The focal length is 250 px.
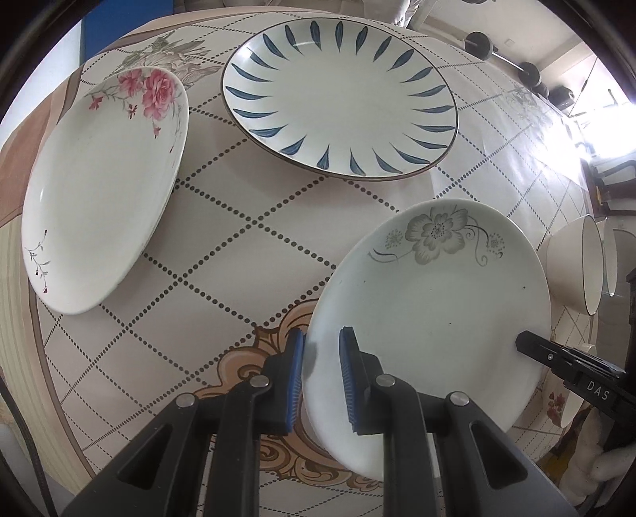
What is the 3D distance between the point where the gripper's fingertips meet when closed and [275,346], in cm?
4.8

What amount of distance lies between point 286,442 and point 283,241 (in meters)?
0.158

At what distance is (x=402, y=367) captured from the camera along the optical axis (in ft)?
0.481

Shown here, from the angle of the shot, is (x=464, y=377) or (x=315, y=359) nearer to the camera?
(x=315, y=359)

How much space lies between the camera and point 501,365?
0.462 feet

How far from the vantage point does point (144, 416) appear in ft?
0.475

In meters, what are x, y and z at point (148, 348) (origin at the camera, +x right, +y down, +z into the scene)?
(-0.134, 0.061, 0.149)

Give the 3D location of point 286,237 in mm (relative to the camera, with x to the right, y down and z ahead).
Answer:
(-22, -23, 166)

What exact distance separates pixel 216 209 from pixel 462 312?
0.185 m

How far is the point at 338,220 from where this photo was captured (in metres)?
0.170

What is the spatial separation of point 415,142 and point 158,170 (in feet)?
0.702

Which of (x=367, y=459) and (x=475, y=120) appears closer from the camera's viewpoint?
(x=367, y=459)

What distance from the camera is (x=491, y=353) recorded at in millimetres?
144

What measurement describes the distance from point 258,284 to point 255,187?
69 mm

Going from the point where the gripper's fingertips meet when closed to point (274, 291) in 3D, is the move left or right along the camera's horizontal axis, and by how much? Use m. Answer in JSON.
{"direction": "left", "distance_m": 0.031}

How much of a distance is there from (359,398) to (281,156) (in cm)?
14.8

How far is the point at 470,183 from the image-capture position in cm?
18.8

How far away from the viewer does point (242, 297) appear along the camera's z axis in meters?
0.161

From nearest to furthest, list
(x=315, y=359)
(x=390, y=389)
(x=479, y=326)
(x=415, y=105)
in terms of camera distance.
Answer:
(x=390, y=389)
(x=315, y=359)
(x=479, y=326)
(x=415, y=105)

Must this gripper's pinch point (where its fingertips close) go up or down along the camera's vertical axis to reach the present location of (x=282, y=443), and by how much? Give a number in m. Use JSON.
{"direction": "down", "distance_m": 0.105}

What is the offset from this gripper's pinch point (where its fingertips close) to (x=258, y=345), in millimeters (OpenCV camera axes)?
(-42, 18, 31)

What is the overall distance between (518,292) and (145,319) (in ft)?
0.903

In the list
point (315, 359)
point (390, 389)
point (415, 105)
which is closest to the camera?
point (390, 389)

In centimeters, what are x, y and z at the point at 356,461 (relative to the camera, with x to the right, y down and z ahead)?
(2.2, 11.5, 11.3)

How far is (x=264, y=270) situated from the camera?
16.3 cm

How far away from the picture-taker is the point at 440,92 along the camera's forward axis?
176 mm
